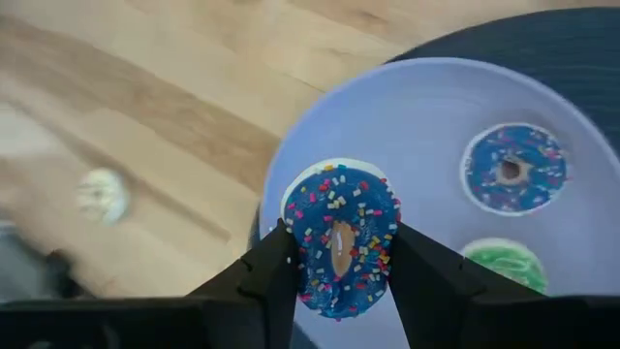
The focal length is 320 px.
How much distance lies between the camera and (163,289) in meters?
0.286

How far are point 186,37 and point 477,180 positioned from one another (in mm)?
229

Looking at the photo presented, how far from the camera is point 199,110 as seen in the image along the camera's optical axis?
24.9 cm

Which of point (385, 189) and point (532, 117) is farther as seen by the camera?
point (532, 117)

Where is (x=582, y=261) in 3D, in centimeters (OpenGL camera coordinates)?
(14.0, -4.4, -16.0)

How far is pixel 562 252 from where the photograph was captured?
6.51 inches

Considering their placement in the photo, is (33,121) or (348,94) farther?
(33,121)

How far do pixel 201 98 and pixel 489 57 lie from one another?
0.198 m

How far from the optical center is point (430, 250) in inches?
3.09

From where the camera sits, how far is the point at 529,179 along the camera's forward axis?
6.15 inches

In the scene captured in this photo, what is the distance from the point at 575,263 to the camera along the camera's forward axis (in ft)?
0.532

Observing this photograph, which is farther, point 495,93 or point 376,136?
point 376,136

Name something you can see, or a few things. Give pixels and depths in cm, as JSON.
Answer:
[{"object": "lavender plate", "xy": [425, 107], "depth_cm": 17.9}]

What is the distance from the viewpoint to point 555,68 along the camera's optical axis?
0.163 meters

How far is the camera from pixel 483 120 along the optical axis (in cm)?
16.9

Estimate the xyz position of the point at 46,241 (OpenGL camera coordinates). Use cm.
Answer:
(-28.5, -7.1, -33.6)

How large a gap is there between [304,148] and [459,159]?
0.298ft
